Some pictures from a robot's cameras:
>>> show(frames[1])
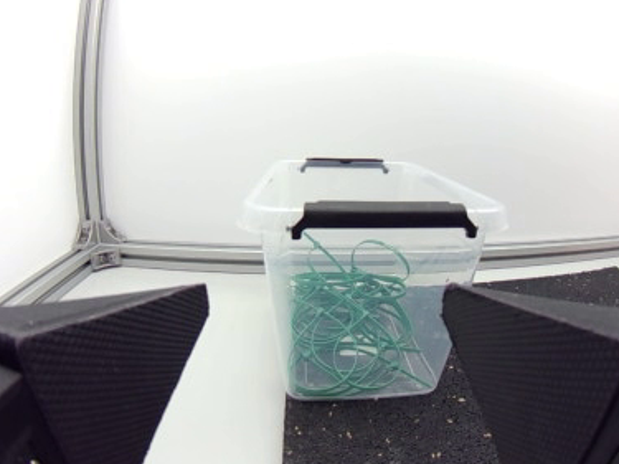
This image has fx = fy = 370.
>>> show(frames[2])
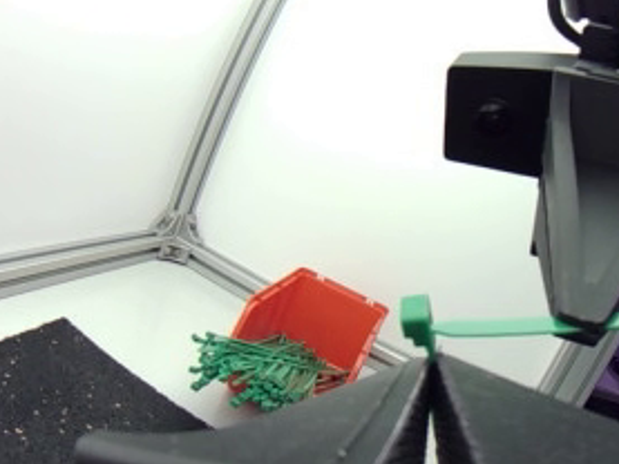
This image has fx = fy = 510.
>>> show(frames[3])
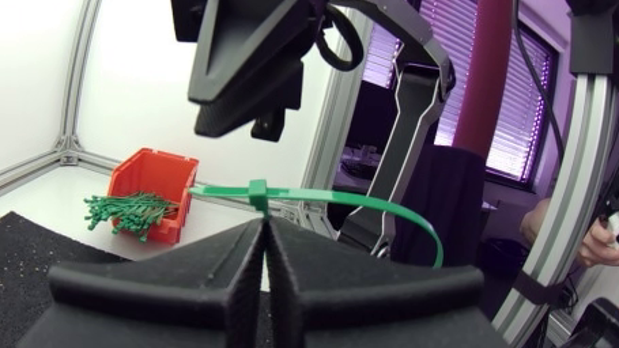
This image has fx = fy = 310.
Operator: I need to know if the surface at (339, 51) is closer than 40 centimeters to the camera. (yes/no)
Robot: No
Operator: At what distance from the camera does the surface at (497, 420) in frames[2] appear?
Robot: Looks like 5.8 centimeters.
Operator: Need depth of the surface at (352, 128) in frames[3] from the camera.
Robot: Close to 191.2 centimeters.
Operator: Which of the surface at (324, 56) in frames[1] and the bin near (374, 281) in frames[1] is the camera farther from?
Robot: The surface at (324, 56) in frames[1].
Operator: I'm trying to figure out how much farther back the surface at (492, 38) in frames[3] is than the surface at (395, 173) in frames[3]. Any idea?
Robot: It's 152.4 centimeters deeper.
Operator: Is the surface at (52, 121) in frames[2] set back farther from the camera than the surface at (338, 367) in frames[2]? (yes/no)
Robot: No
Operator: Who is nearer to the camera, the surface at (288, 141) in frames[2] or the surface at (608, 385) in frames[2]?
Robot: The surface at (288, 141) in frames[2] is closer.
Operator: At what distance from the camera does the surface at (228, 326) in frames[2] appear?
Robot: 74.9 centimeters from the camera.
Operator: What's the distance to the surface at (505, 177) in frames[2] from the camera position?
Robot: 74.0 centimeters from the camera.
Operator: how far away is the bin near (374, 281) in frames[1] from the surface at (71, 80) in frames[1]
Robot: ~59.5 centimeters
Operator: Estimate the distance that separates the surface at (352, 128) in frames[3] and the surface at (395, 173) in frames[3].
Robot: About 150.4 centimeters.
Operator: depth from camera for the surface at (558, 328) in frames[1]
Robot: It's 5.2 centimeters away.
